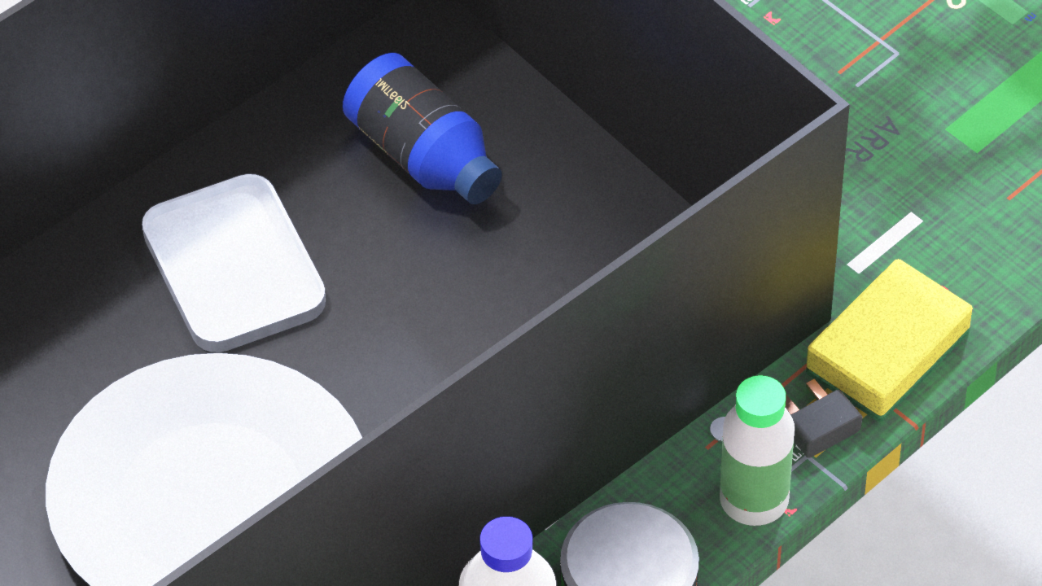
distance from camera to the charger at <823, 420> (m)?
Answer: about 2.55 meters
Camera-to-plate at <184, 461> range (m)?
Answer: about 2.55 meters
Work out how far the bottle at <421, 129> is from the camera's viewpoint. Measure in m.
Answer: about 2.65 meters
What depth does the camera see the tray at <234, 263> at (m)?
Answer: about 2.65 meters
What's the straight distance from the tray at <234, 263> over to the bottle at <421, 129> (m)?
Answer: about 0.15 meters
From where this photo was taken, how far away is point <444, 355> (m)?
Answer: about 2.61 meters
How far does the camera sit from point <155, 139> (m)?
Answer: about 2.69 meters
